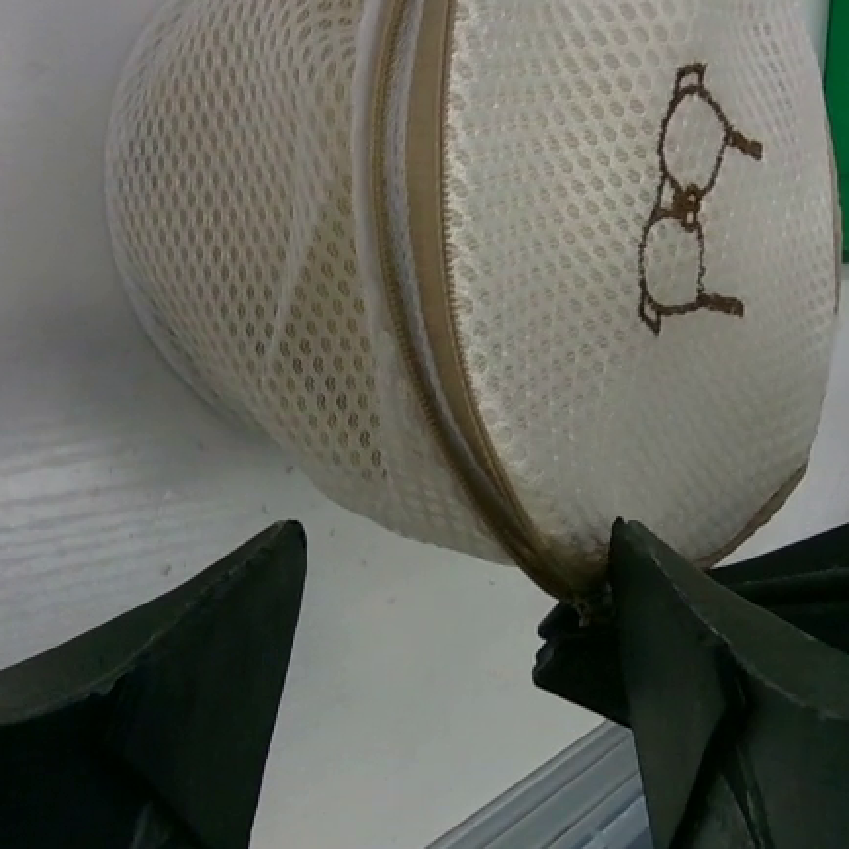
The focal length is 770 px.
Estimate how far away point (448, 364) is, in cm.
12.3
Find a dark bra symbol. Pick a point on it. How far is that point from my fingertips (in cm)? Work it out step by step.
Where the fingertips would meet: pixel (467, 531), depth ≈ 14.8 cm
Dark bra symbol: pixel (681, 194), depth ≈ 15.9 cm
Forward = object depth - fingertip depth = 15.9 - 14.8 = 1.1 cm
Right of the fingertips ≈ 4.4 cm
Down from the fingertips ≈ -6.8 cm
Total distance = sqrt(forward^2 + right^2 + down^2) = sqrt(1.1^2 + 4.4^2 + (-6.8)^2) = 8.2 cm
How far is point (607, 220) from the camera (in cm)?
14.4
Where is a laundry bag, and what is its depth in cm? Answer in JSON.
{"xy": [472, 202], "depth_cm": 12.0}
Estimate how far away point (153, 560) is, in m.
0.228
